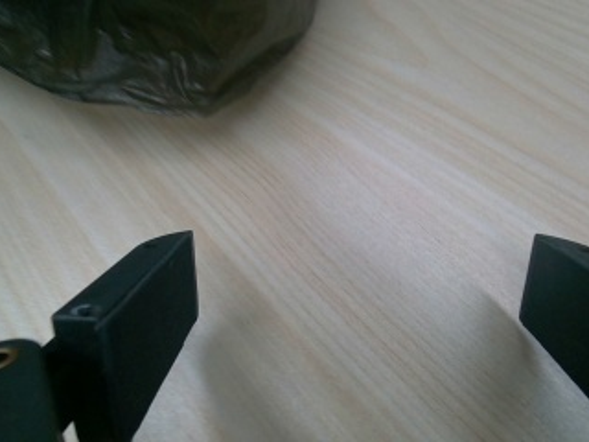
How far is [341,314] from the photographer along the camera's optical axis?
110 mm

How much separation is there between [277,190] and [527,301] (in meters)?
0.078

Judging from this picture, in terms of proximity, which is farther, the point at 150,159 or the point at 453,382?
the point at 150,159

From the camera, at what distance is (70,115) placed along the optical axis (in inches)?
6.17

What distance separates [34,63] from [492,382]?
0.183 metres

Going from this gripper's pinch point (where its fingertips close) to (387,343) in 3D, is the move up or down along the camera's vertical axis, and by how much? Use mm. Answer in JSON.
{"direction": "down", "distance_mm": 26}

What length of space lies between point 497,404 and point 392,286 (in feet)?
0.125

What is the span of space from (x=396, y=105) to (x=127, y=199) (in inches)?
3.86

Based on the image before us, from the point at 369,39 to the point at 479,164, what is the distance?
0.239 feet

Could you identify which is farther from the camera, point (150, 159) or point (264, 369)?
point (150, 159)

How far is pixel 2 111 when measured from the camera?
0.161 m

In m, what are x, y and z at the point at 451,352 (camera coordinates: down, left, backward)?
(0.034, -0.041, -0.102)

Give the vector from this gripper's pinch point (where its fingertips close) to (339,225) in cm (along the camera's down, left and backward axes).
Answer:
(-0.5, 0.2, -1.0)

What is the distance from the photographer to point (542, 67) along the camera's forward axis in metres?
0.145

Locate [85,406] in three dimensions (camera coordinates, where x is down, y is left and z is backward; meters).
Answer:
(0.028, 0.032, -0.063)

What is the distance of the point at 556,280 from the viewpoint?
7.5 centimetres

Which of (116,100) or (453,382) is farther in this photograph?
(116,100)

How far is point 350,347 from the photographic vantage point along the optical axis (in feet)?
0.346

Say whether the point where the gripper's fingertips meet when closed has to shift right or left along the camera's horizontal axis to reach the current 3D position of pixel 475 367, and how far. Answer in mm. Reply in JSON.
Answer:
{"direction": "right", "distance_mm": 31}

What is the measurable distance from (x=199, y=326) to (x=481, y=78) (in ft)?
0.430

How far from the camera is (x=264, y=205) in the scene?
0.128 meters

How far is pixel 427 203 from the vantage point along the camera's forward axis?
4.77 inches

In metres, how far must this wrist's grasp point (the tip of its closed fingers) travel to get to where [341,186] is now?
0.024

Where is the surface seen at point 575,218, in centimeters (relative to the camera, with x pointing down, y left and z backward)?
(-0.1, -8.3, -11.3)

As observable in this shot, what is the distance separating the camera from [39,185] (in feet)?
0.461
